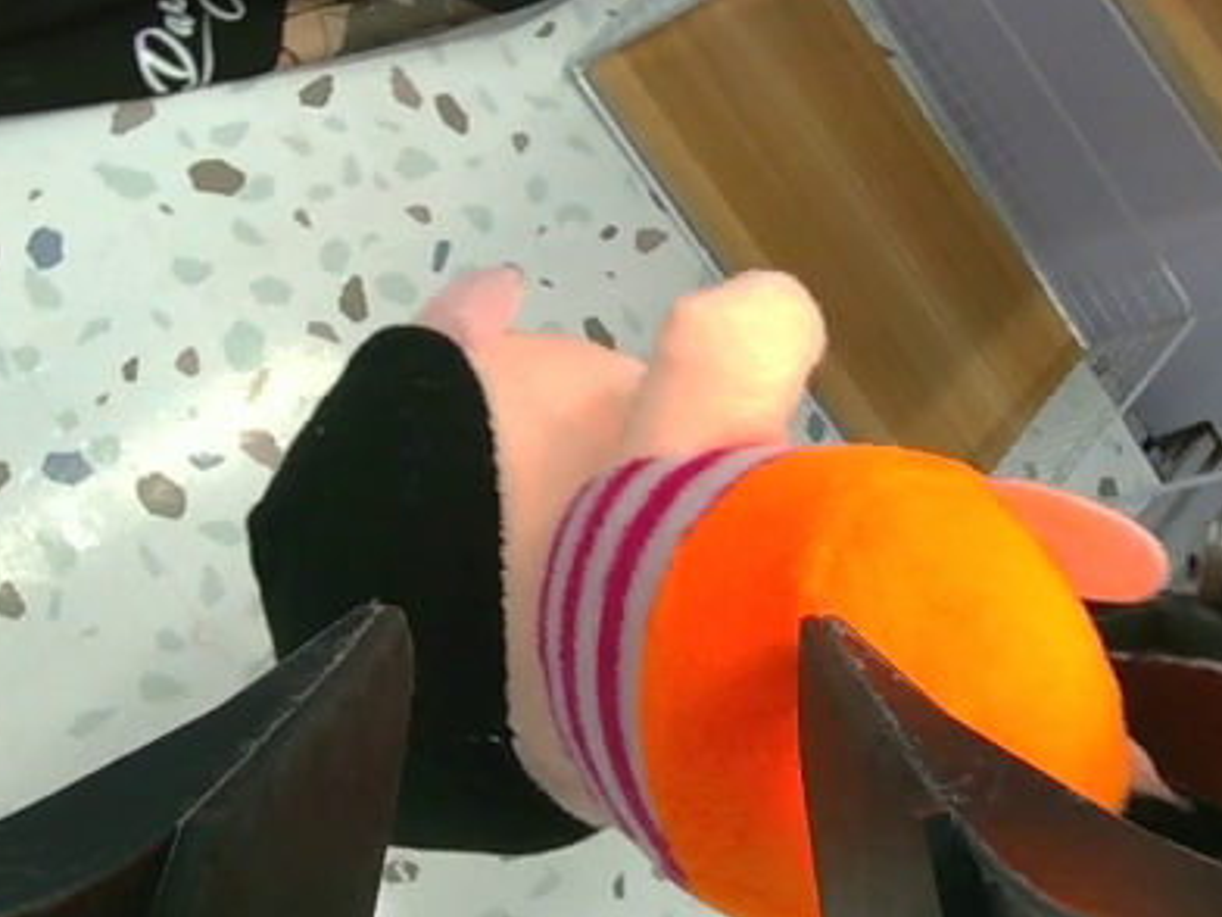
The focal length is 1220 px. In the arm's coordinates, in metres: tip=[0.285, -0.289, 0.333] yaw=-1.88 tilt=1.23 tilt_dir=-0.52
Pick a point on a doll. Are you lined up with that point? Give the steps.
Doll: pixel (603, 538)
Where the gripper would land if lowered straight down: (159, 772)
Offset right in the picture ≈ 0.011 m
Offset up in the picture ≈ 0.018 m
Picture right, in the arm's axes = (cos(yaw), sin(yaw)) = (cos(-1.88), sin(-1.88)) = (-0.304, -0.953)
Picture up, in the arm's axes = (-sin(yaw), cos(yaw)) = (0.953, -0.304)
Move = offset right × picture right + offset up × picture up = 0.011 × (-0.304, -0.953) + 0.018 × (0.953, -0.304) = (0.014, -0.016) m
Goal = tip + move = (0.285, -0.289) + (0.014, -0.016) = (0.299, -0.305) m
Distance to move = √(0.014² + (-0.016)²) = 0.021 m
Lined up (within 0.02 m)? 0.021 ≥ 0.02, so no
